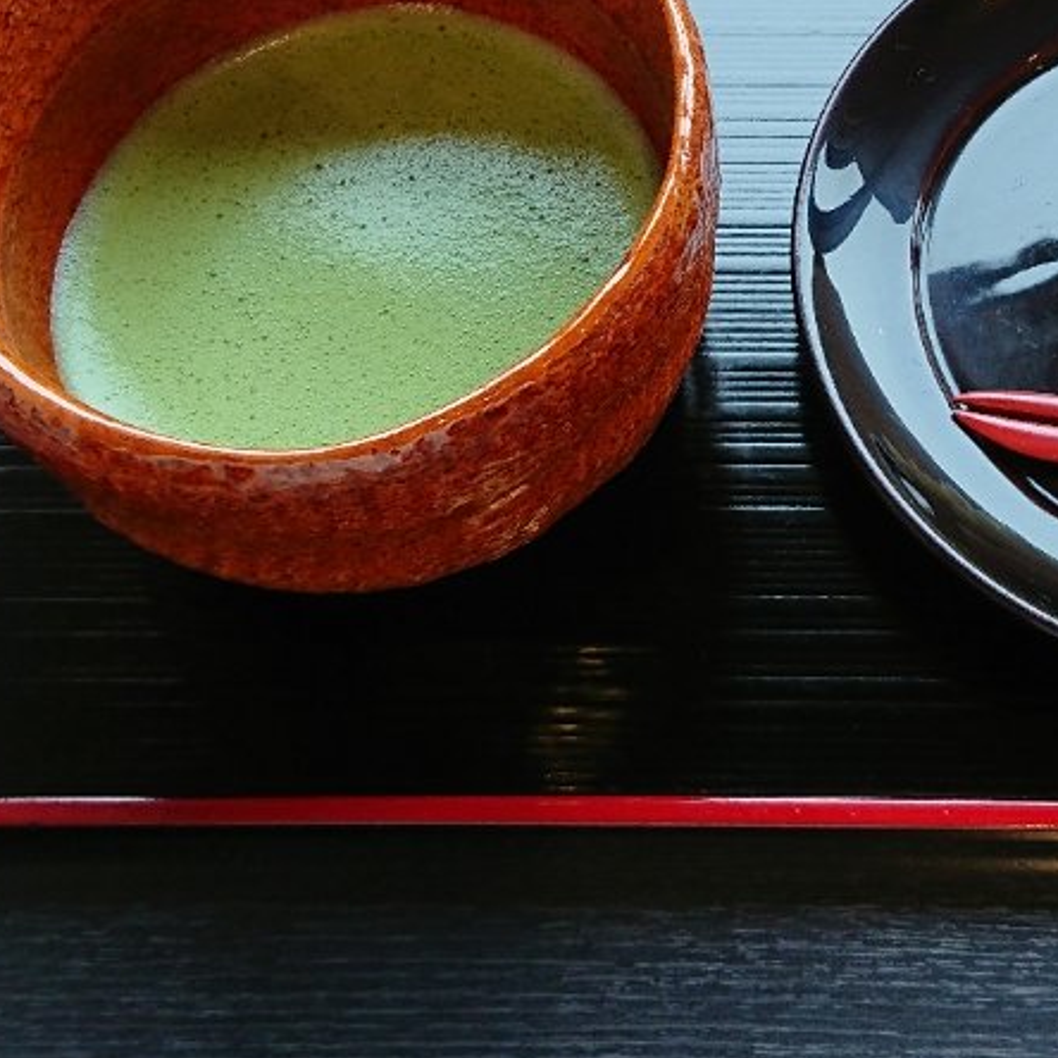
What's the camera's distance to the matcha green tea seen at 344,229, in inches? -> 14.4
